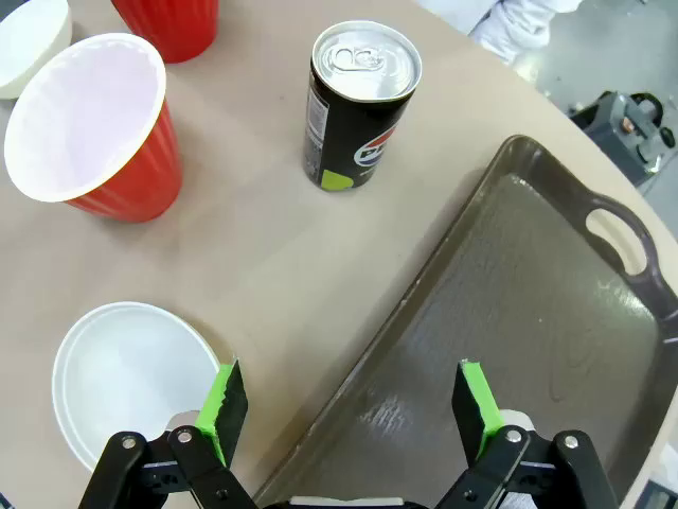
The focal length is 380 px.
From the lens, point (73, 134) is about 5.8 inches away.
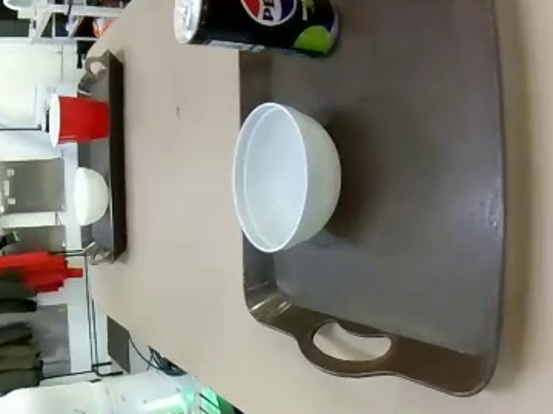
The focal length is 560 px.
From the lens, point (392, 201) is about 15.0 inches away.
